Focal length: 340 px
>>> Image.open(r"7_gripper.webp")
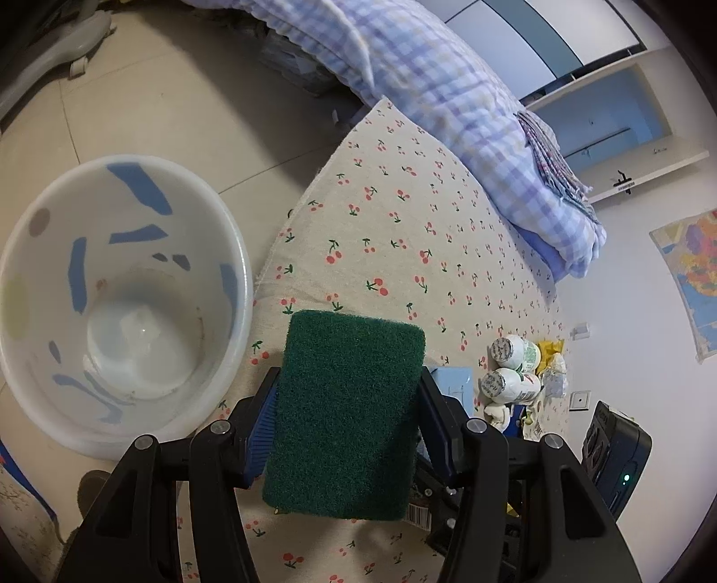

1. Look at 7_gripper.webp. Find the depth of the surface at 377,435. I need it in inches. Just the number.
3.5
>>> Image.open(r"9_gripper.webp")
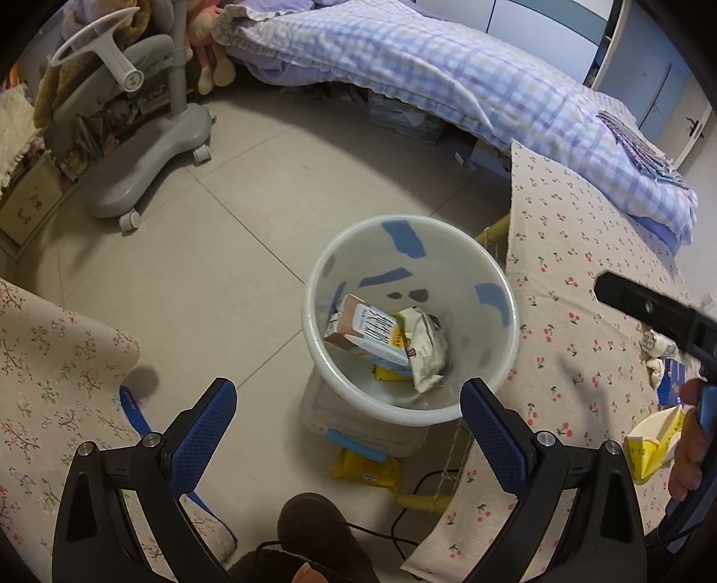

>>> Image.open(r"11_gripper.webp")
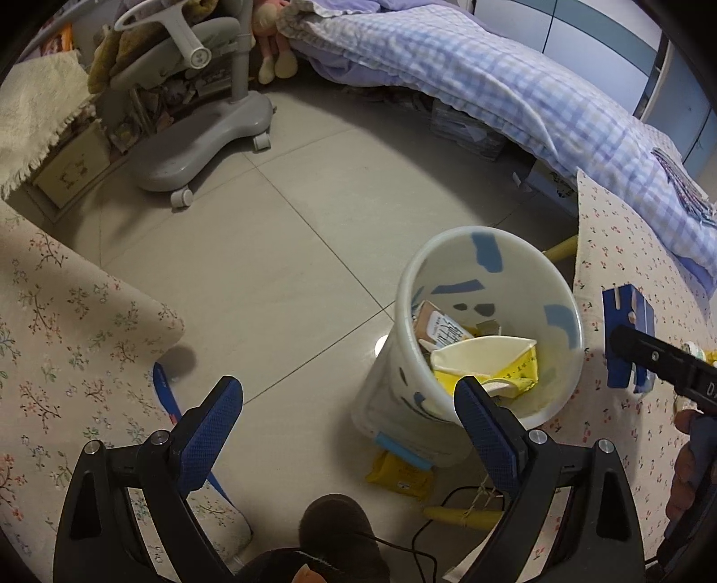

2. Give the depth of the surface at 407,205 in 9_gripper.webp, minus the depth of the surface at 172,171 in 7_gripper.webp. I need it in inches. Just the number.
21.2
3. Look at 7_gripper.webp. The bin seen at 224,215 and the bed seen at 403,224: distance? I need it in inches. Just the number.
6.1
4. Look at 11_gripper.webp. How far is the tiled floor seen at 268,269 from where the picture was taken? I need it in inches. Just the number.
22.6
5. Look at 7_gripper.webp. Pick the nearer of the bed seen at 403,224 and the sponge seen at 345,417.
sponge
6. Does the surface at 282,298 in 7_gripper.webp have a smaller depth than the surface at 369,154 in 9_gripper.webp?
yes
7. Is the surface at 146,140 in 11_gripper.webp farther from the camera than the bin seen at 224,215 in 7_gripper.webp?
yes
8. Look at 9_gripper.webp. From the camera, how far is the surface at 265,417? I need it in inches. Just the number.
17.6
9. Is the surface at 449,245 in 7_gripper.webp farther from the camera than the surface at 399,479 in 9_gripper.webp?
no
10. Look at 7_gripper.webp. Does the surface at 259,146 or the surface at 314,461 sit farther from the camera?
surface at 259,146
